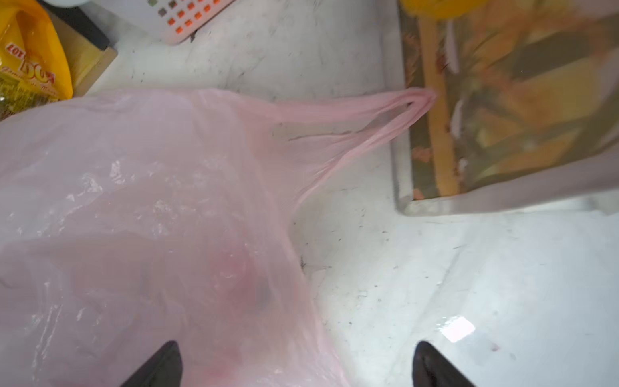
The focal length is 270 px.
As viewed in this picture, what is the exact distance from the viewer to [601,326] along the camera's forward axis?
0.621 ft

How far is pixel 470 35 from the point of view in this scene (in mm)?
145

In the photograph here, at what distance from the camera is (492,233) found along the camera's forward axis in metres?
0.207

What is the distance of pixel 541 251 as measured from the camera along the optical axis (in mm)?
201

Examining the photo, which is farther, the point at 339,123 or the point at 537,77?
the point at 339,123

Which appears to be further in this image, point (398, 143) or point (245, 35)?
point (245, 35)

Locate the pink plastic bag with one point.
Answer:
(109, 238)

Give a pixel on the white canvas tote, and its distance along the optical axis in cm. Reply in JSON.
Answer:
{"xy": [505, 188], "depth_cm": 13.1}

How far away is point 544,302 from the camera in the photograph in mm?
196

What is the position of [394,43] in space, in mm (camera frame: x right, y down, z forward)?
(72, -118, 238)

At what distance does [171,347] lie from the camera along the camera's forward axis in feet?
0.283

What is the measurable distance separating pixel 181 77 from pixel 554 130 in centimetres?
28.4

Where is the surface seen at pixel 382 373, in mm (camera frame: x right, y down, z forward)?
(55, 129, 204)

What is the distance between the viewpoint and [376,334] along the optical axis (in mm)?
209

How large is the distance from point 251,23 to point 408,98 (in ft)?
0.530

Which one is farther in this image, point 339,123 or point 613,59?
point 339,123

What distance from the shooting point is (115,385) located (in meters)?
0.189

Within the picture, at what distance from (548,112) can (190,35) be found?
29.0 cm

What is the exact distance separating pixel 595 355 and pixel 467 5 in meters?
0.228
